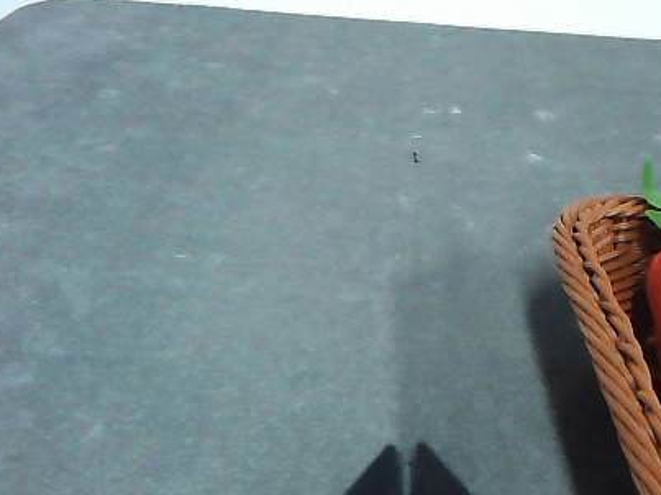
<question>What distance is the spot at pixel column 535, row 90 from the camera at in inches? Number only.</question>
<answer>23.1</answer>
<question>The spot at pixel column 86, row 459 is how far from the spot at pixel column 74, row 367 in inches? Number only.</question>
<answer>2.0</answer>
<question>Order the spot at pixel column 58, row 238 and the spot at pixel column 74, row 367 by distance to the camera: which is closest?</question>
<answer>spot at pixel column 74, row 367</answer>
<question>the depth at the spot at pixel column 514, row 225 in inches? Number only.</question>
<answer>16.3</answer>
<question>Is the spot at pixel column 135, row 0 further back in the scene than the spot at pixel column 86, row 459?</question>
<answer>Yes.</answer>
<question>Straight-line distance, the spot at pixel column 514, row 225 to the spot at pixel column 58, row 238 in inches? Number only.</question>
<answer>9.4</answer>
